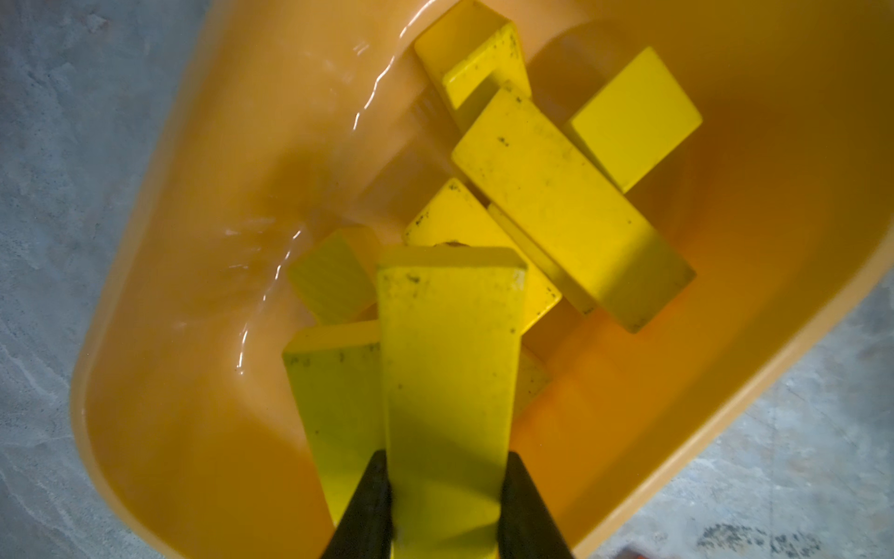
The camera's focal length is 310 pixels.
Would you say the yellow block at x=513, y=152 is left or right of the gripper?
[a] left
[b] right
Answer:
[b]
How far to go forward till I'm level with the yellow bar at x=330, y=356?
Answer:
1.0 cm
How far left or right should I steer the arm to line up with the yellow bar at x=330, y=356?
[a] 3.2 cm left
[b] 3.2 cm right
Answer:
[a]
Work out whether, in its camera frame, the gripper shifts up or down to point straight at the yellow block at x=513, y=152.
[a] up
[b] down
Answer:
[a]
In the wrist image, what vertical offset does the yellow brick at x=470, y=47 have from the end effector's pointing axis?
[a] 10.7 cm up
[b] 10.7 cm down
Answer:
[a]
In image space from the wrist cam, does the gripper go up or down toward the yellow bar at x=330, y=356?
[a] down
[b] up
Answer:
[b]
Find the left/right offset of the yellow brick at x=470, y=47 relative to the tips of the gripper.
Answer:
1.0 cm right
